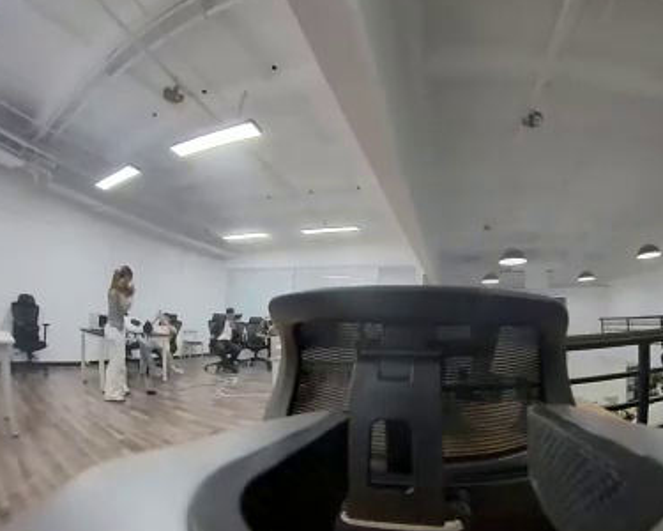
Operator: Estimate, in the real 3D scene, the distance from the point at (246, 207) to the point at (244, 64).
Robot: 362 centimetres
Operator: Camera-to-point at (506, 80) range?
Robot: 193 centimetres
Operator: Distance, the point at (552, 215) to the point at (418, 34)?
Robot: 432 centimetres
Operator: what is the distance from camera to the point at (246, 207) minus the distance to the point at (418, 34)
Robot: 416 centimetres
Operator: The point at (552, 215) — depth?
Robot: 396 centimetres
